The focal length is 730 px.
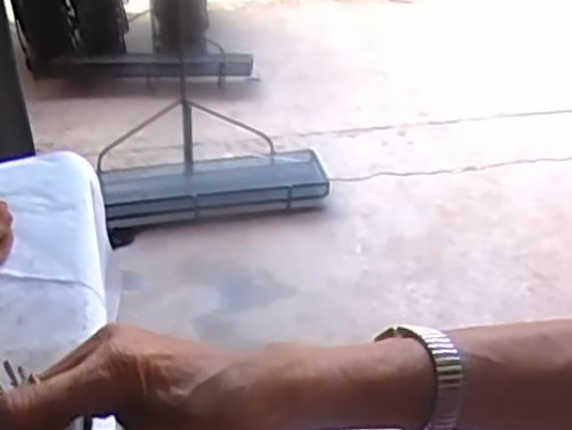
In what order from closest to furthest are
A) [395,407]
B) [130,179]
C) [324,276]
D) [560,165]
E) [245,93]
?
1. [395,407]
2. [324,276]
3. [130,179]
4. [560,165]
5. [245,93]

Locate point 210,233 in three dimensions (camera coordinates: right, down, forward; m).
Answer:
(-0.181, 0.044, 1.747)

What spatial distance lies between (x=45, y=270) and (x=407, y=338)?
1.360ft

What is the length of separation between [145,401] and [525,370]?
0.676 ft

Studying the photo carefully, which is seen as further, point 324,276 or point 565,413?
point 324,276

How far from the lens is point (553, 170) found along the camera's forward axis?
82.24 inches

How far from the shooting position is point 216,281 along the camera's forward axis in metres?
1.664

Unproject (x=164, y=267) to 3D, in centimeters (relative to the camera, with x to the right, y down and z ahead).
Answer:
(-28.4, 12.3, 170.0)

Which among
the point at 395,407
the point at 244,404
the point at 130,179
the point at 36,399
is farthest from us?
the point at 130,179

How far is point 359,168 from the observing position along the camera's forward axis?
2094 millimetres

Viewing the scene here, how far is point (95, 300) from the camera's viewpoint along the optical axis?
66.2 cm

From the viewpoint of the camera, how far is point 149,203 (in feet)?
5.773

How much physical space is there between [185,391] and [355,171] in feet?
5.970

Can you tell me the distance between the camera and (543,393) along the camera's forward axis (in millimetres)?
402

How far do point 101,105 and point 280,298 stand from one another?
1234mm

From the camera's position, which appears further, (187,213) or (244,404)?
(187,213)

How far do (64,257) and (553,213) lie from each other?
57.61 inches

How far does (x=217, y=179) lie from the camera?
186.6cm

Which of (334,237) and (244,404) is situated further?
(334,237)

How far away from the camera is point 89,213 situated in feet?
2.555

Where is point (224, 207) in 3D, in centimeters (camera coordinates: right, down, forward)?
(-15.0, -1.7, 178.2)

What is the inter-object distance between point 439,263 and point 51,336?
49.14 inches

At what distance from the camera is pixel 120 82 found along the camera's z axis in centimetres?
266.3
